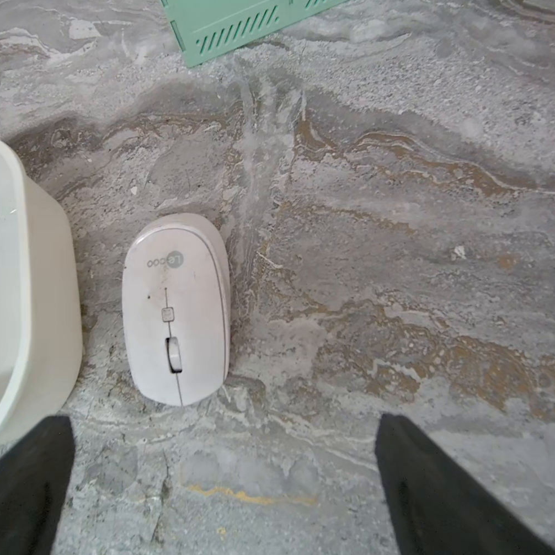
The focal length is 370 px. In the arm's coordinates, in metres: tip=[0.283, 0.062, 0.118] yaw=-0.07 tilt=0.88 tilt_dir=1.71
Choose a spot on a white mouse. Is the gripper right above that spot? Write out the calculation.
White mouse: at (174, 310)
Spot straight below the gripper: (280, 411)
Gap right in the picture ≈ -0.049 m
Gap up in the picture ≈ 0.046 m
Picture right, in the arm's axes = (cos(yaw), sin(yaw)) = (cos(-0.07), sin(-0.07)) = (0.998, -0.070)
Picture up, in the arm's axes = (-sin(yaw), cos(yaw)) = (0.070, 0.998)
Move = gap right * picture right + gap up * picture up = -0.049 * (0.998, -0.070) + 0.046 * (0.070, 0.998) = (-0.046, 0.049) m
New position = tip + move = (0.283, 0.062) + (-0.046, 0.049) = (0.237, 0.111) m
Length of the move = sqrt((-0.046)^2 + 0.049^2) = 0.067 m
Lined up (within 0.02 m)? 0.067 >= 0.02, so no
